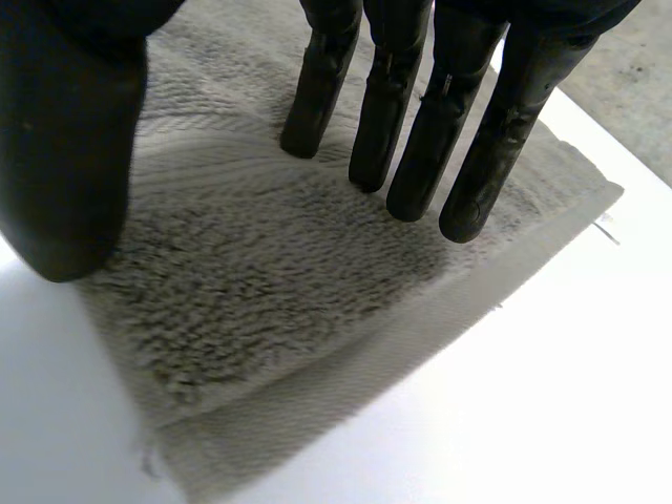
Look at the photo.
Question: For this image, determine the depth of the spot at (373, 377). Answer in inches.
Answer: 4.6 inches.

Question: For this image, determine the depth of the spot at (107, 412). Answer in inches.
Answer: 3.4 inches.

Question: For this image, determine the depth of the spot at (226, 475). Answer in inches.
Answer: 3.4 inches.

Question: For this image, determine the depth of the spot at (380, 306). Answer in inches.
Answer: 5.3 inches.

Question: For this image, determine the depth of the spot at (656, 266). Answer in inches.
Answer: 11.4 inches.

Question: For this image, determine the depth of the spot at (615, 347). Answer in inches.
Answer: 7.6 inches.

